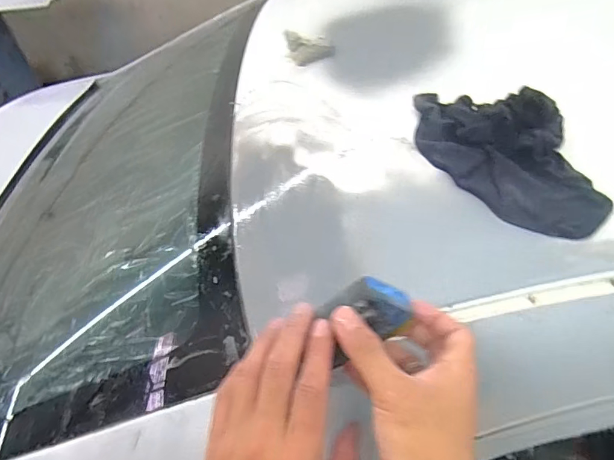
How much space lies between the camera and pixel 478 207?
1.465 ft

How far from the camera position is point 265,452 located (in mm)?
254

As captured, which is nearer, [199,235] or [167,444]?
[167,444]

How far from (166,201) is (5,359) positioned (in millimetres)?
310

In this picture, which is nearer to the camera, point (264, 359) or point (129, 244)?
point (264, 359)

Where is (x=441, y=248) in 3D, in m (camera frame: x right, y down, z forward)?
(0.138, 0.019, 0.445)

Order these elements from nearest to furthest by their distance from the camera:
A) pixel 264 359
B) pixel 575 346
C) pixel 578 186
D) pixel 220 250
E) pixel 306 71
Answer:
pixel 264 359 < pixel 575 346 < pixel 578 186 < pixel 220 250 < pixel 306 71

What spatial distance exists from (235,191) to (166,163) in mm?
197

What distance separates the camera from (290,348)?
29.3 centimetres

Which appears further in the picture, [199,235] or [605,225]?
[199,235]

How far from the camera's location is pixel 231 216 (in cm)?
55.3

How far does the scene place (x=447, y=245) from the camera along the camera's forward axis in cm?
44.4

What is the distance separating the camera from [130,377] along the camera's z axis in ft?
1.65

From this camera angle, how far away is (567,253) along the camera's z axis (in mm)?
401

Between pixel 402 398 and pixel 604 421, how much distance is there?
0.785 ft

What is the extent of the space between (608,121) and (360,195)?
10.80 inches

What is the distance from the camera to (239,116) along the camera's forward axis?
0.68 m

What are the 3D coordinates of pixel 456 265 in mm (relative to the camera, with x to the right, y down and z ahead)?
(149, 35, 434)

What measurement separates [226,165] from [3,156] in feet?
3.48

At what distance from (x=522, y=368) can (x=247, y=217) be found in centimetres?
33.7

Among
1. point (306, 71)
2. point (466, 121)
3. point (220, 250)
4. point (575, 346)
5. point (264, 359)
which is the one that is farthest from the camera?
point (306, 71)

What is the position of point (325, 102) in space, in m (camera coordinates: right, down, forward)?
(0.027, -0.182, 0.623)

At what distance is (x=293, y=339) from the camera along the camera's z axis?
0.978ft
